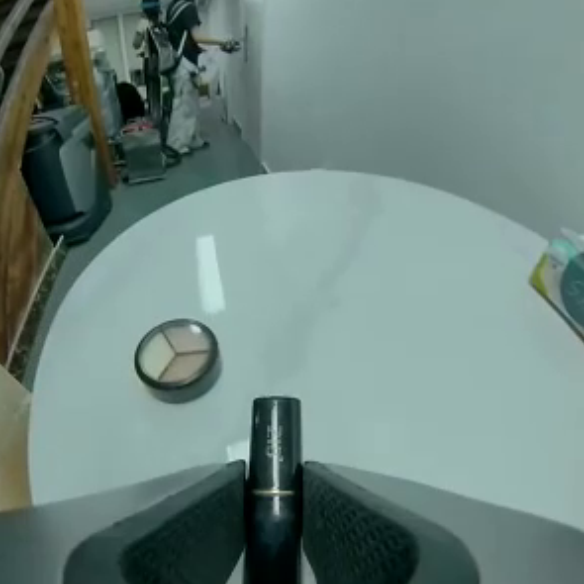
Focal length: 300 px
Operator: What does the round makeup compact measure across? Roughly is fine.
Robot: About 5 centimeters.
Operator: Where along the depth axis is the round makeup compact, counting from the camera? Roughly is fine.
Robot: About 16 centimeters.
